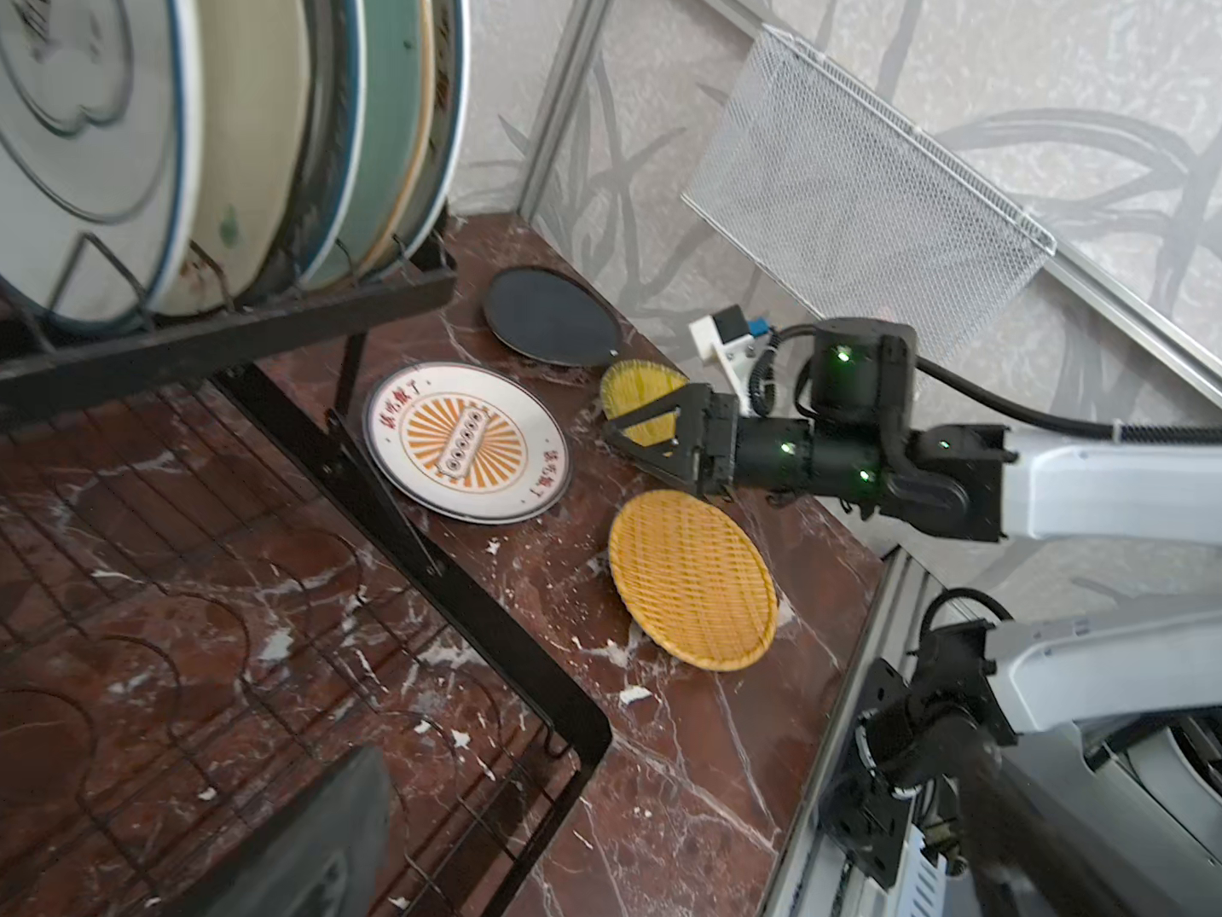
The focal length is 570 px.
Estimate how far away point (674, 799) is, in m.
0.41
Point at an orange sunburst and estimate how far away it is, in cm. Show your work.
Location: (434, 414)
Edges: (411, 409), (515, 478)
Span in pixels = sqrt((515 - 411)^2 + (478 - 409)^2) = 125 px
True span ≈ 10.9 cm
Depth = focal length * true span / span in pixels = 570 * 10.9 / 125 = 49.7 cm
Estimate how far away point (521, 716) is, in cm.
39.7
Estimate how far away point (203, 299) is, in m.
0.18
